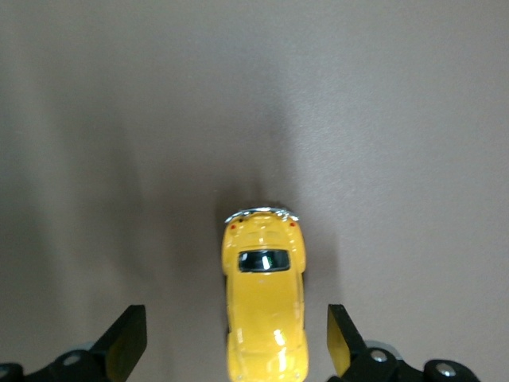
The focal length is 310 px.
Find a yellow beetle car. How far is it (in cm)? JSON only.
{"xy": [264, 252], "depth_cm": 15.6}
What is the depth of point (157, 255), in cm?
18.9
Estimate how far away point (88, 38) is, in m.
0.169
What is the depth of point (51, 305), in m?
0.196
